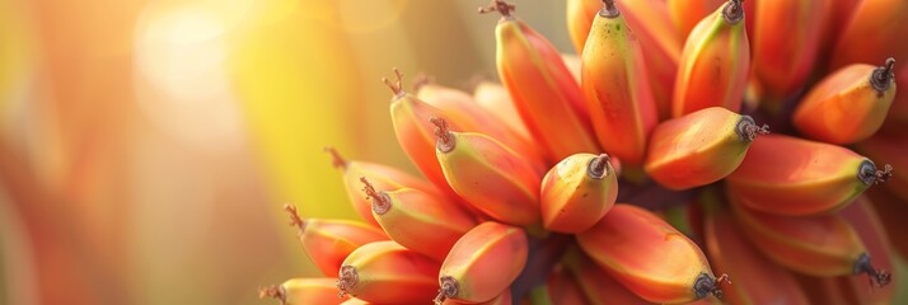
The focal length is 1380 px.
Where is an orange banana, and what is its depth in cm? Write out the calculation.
Pixel: (800, 176)
Opposite edges: (726, 178), (890, 174)
Apparent size = sqrt((890 - 726)^2 + (178 - 174)^2) = 164 px
Actual size: about 8.0 cm
Depth = focal length * actual size / apparent size = 1380 * 8.0 / 164 = 67.3 cm
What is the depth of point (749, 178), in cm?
68.5
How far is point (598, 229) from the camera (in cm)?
67.1
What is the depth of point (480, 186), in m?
0.642
